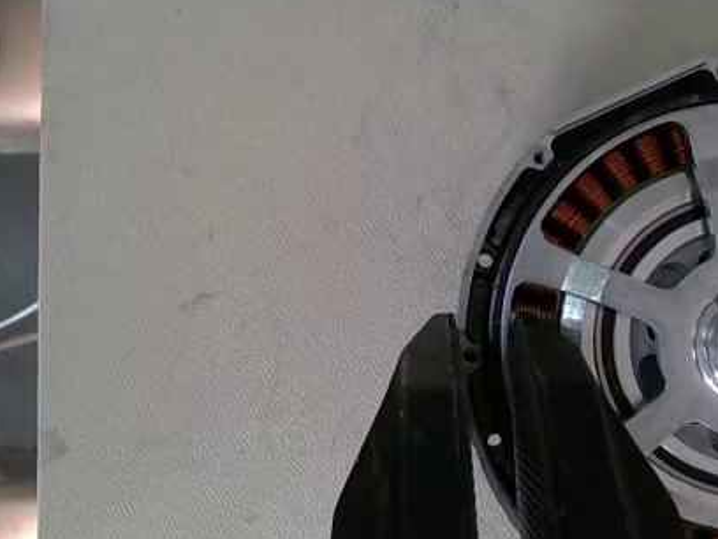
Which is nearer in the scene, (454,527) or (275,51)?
(454,527)

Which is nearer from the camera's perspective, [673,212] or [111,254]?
[673,212]

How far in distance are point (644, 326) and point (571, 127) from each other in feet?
0.098

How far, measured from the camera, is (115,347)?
154mm

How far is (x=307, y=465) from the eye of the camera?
0.146 meters

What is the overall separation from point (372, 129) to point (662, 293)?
0.077 metres

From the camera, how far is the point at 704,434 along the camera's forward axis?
96mm

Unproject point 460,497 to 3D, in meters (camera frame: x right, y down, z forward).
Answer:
(0.010, 0.022, 0.067)

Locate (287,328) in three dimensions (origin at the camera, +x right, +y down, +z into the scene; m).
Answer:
(-0.015, 0.012, 0.149)

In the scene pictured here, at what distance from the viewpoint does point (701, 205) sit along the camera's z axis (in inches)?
3.64

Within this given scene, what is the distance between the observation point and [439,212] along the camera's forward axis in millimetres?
145

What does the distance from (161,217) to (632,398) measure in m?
0.105

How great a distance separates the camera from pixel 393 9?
0.150 metres

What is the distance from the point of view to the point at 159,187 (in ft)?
0.512

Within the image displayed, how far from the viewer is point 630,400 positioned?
0.316 feet

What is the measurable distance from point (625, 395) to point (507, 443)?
1.9 cm

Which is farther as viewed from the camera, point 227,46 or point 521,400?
point 227,46

